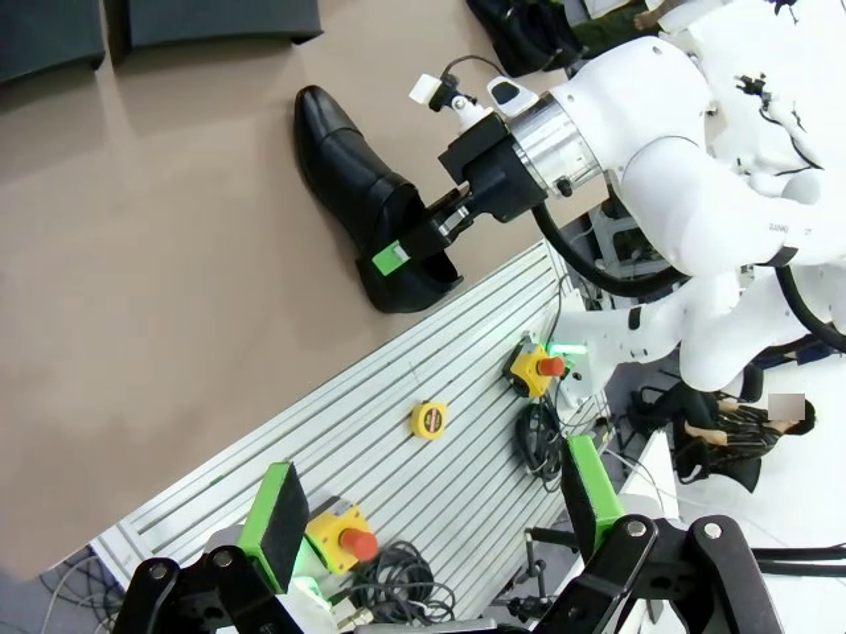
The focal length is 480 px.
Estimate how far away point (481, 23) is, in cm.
74.3
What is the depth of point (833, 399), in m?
2.328
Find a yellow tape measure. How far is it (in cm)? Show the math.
Pixel: (426, 419)
Endpoints: (426, 438), (429, 402)
Span in pixels = √((429 − 426)² + (438 − 402)²) = 36 px
Actual span ≈ 5.9 cm
Distance = focal length × actual span / span in pixels = 480 × 5.9 / 36 = 78.7 cm
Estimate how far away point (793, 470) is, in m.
2.310
